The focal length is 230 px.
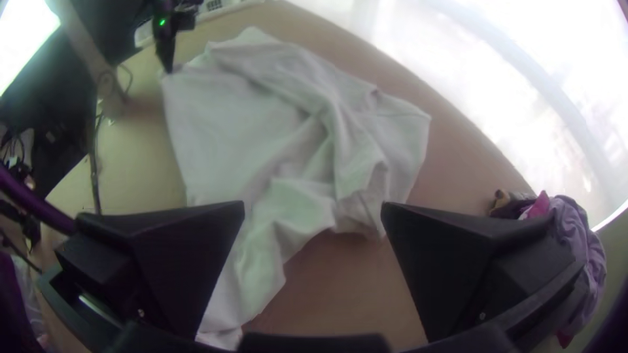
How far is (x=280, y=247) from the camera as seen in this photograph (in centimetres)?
24.0

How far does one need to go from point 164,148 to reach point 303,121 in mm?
260

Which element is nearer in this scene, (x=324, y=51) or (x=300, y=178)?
(x=300, y=178)

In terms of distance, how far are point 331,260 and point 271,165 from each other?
159 mm

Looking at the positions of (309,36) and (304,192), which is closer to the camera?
(304,192)

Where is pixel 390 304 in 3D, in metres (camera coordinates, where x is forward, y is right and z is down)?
(0.237, 0.101, 0.209)

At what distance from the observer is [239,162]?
0.329 m

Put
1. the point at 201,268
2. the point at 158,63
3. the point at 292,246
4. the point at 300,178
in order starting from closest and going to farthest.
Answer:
1. the point at 201,268
2. the point at 292,246
3. the point at 300,178
4. the point at 158,63

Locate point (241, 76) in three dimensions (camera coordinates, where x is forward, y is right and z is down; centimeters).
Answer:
(45.7, -16.1, -16.0)

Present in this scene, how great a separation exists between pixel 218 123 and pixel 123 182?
0.722 feet

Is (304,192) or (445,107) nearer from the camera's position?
(304,192)

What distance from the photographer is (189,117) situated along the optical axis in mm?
384

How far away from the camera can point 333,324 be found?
221mm

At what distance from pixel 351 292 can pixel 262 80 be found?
410mm

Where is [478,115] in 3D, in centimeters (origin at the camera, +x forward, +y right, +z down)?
(60.6, 55.2, -11.7)

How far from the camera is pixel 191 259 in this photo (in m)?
0.060

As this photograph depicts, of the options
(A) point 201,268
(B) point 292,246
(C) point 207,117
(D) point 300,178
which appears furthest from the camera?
(C) point 207,117

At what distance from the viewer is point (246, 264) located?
23.6cm

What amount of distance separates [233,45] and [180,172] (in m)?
0.365

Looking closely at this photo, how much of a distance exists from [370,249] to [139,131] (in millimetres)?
477

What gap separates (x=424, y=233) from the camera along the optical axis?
0.069 metres

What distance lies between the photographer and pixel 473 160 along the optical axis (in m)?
0.385

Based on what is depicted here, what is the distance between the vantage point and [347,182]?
0.930 ft
